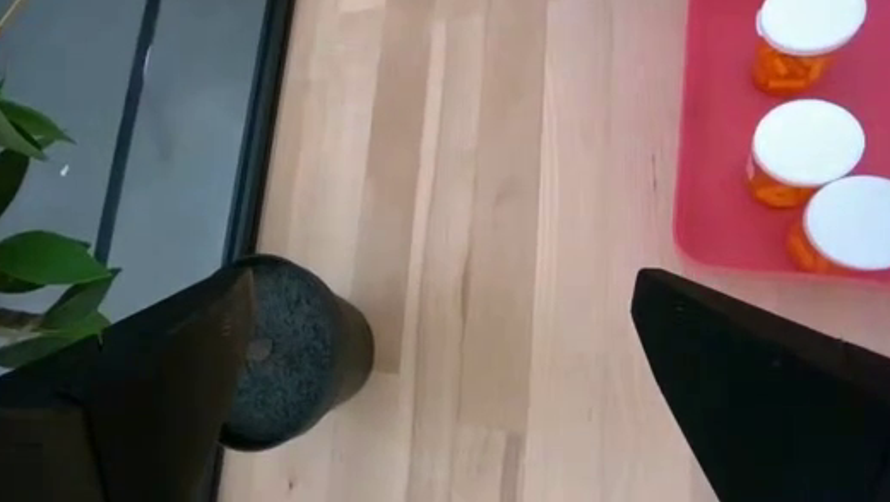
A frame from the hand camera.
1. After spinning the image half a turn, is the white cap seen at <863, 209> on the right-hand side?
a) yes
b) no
b) no
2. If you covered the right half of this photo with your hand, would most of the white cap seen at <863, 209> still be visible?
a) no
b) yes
a) no
